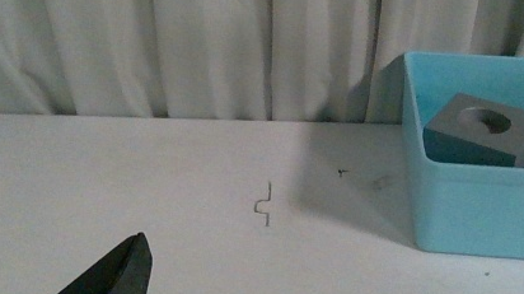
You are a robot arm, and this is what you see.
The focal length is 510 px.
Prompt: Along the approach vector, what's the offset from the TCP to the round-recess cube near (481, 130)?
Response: Close to 34.9 cm.

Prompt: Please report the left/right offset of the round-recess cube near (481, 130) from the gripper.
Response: 16.7 cm to the right.

